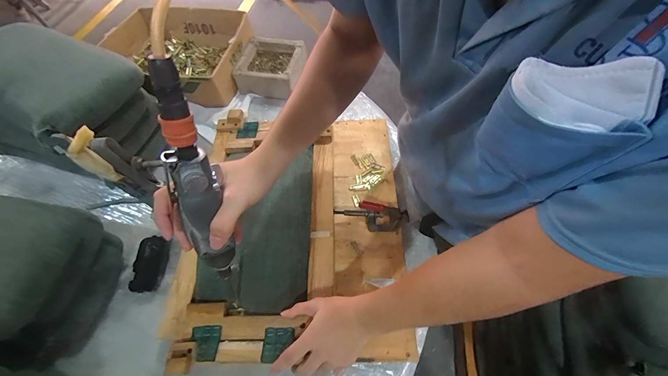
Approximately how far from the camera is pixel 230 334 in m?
0.46

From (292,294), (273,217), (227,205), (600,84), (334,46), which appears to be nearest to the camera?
(600,84)

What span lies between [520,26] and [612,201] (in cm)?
12.3

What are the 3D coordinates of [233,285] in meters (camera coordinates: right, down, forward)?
(-0.173, 0.167, 0.484)

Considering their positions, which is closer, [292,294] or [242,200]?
[242,200]

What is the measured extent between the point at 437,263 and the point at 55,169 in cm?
95.1

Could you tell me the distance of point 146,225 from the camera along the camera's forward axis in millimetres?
650

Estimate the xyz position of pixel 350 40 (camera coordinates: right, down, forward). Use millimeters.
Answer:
(22, -199, 382)

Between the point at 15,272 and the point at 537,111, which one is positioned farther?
the point at 15,272

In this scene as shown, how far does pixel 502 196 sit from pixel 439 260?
9.8 centimetres

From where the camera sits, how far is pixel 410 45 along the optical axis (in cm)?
28.2

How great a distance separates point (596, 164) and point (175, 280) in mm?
583

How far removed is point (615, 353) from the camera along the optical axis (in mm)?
604

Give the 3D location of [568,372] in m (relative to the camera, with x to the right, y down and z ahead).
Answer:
(0.551, 0.434, 0.665)

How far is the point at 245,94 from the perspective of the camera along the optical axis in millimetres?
813

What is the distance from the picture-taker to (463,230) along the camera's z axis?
0.43 metres

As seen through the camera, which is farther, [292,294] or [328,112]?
[292,294]

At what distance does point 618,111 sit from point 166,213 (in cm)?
37.4

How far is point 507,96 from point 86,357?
0.74 metres

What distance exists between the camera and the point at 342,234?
0.58 m

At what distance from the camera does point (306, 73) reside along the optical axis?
38.8 centimetres

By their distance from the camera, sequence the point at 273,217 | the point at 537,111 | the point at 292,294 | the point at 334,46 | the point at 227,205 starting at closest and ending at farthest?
the point at 537,111 → the point at 227,205 → the point at 334,46 → the point at 292,294 → the point at 273,217

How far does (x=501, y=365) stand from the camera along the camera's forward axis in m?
0.82
